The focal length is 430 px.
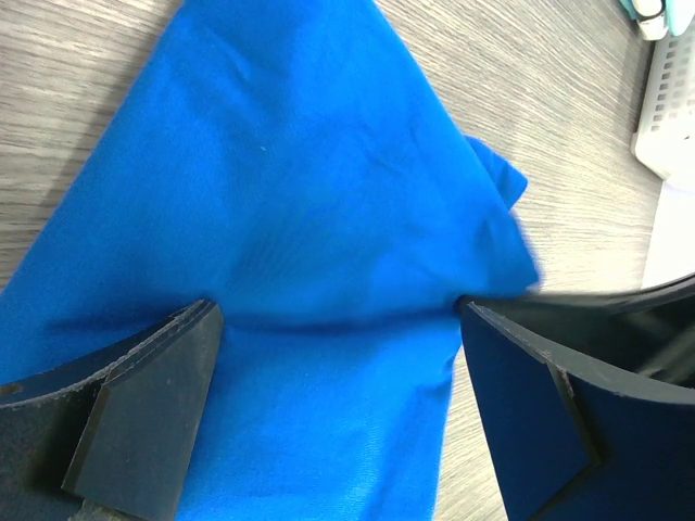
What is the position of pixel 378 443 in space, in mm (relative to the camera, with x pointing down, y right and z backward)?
(86, 14, -202)

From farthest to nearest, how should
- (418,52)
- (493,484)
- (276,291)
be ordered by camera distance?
1. (493,484)
2. (418,52)
3. (276,291)

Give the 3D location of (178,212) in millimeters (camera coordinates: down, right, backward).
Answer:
(-16, -52, -131)

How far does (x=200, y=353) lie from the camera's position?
131 mm

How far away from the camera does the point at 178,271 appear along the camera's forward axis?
0.14 meters

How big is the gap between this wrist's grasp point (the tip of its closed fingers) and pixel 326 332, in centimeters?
3.0

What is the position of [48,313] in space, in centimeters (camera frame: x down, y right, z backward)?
(1.3, -8.1, -11.3)

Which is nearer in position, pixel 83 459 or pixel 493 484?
pixel 83 459

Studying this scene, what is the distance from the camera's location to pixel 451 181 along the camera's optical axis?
20.3 centimetres

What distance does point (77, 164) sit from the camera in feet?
0.40

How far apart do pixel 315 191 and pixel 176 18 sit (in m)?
0.07

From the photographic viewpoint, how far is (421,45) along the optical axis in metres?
0.21

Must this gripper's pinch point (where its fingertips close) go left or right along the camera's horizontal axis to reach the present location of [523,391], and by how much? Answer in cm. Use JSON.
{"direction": "right", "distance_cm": 4.4}

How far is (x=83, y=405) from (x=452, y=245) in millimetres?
174

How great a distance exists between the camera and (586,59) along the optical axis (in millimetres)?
342

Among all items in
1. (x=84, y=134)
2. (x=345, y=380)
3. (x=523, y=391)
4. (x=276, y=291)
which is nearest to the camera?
(x=523, y=391)

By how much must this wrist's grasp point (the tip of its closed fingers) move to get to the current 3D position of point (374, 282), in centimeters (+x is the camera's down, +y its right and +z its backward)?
(-0.9, 1.5, -3.9)

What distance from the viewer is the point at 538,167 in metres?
0.32

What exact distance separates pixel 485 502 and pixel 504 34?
0.35 metres

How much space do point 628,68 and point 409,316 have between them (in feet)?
1.24

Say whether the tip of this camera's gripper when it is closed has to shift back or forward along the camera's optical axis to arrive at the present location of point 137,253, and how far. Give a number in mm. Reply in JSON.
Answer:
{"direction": "back", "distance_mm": 24}

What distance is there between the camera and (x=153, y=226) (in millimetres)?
127

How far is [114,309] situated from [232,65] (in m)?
0.08

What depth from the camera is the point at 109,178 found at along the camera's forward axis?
0.389ft

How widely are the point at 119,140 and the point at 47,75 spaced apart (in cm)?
2.4

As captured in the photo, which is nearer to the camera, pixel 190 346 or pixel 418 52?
pixel 190 346
